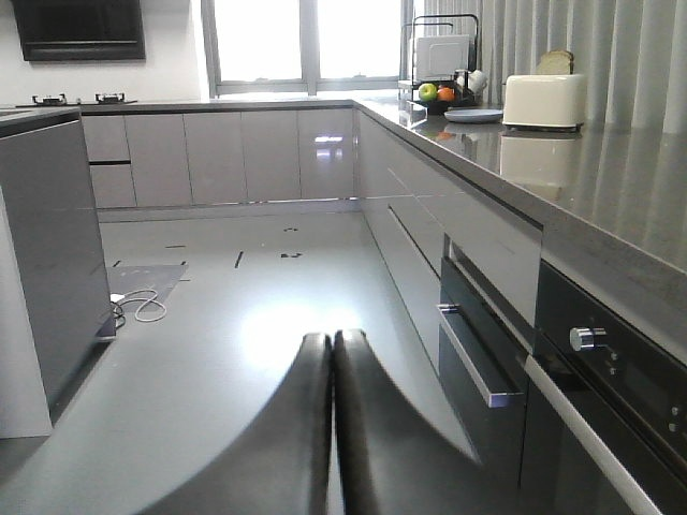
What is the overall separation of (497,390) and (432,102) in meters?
1.502

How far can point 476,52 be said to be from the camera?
297.7 cm

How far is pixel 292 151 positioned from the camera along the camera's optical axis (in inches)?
152.89

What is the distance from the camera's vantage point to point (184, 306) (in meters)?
2.440

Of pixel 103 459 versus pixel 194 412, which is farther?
pixel 194 412

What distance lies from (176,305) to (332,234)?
4.156ft

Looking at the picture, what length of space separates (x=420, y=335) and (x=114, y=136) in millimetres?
2780

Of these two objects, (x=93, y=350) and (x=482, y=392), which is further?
(x=93, y=350)

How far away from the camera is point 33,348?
152.9 cm

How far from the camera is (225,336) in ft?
7.007

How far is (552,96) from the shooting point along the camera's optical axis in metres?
1.503

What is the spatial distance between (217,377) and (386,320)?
0.746m

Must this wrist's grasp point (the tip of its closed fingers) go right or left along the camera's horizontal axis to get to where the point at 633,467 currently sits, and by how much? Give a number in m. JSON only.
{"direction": "right", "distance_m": 0.344}

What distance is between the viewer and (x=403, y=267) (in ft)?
7.329

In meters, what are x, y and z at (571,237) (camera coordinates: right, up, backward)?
(0.334, -0.005, -0.739)

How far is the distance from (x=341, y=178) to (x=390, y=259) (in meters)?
1.498

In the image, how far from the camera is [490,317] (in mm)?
1136

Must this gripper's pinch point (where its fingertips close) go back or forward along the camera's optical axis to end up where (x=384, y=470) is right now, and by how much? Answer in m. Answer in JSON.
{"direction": "back", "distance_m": 0.054}

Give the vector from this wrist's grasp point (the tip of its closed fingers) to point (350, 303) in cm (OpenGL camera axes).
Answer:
(9.0, -28.5, -228.2)

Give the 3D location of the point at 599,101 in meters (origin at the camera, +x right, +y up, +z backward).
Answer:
(0.843, 0.416, -1.678)

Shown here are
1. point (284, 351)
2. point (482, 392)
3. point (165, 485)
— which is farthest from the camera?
point (284, 351)

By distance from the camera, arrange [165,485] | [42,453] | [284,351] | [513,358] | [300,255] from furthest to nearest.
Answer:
1. [300,255]
2. [284,351]
3. [42,453]
4. [165,485]
5. [513,358]

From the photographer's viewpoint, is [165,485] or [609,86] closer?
[165,485]

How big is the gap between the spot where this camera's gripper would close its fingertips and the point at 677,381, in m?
0.574

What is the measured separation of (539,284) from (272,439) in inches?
34.04

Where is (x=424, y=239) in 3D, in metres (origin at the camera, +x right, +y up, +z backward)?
(0.309, -0.020, -1.746)

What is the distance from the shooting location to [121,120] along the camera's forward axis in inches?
146.07
